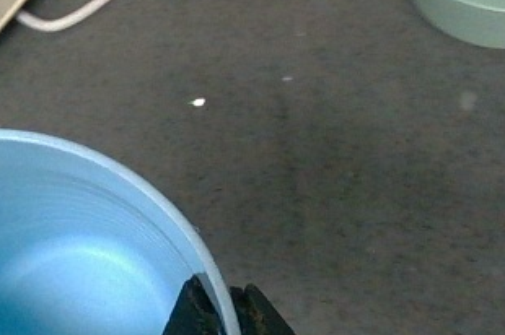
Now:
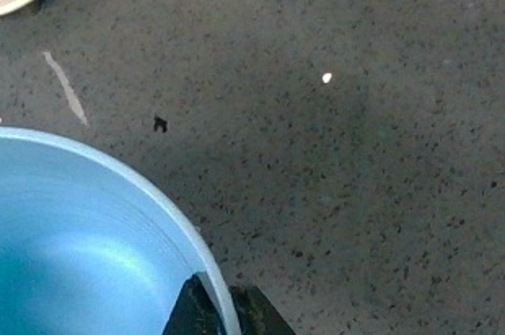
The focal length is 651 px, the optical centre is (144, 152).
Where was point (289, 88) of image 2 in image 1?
[170, 114]
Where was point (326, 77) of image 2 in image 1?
[198, 102]
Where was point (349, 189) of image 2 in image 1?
[222, 184]
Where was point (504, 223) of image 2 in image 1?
[337, 193]
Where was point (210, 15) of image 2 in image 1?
[106, 64]
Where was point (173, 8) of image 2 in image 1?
[76, 63]
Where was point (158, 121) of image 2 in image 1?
hidden
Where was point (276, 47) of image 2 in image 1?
[158, 84]
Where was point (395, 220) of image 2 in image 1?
[258, 203]
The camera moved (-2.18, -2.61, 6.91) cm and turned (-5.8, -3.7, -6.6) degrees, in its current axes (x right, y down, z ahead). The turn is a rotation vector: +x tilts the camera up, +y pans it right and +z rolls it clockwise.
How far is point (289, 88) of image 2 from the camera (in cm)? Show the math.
Same point in image 1: (170, 114)
Lens distortion: small
With the camera's turn undone = (170, 114) rotated by (5.8, 3.7, 6.6) degrees = (221, 53)
Parallax in x = 221 - 289 = -68 px
Pixels from centre = 221 - 144 = 77 px
Depth = (focal length * move right - pixels from centre * move ahead) / parallax = (651 * (-2.18) - 77 * 6.91) / (-68) = (-1419.18 - 532.07) / (-68) = -1951.25 / (-68) = 28.7 cm
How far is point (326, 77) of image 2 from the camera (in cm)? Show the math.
Same point in image 1: (198, 102)
Lens distortion: small
With the camera's turn undone = (198, 102) rotated by (5.8, 3.7, 6.6) degrees = (251, 44)
Parallax in x = 251 - 326 = -75 px
Pixels from centre = 251 - 144 = 107 px
Depth = (focal length * move right - pixels from centre * move ahead) / parallax = (651 * (-2.18) - 107 * 6.91) / (-75) = (-1419.18 - 739.37) / (-75) = -2158.55 / (-75) = 28.8 cm
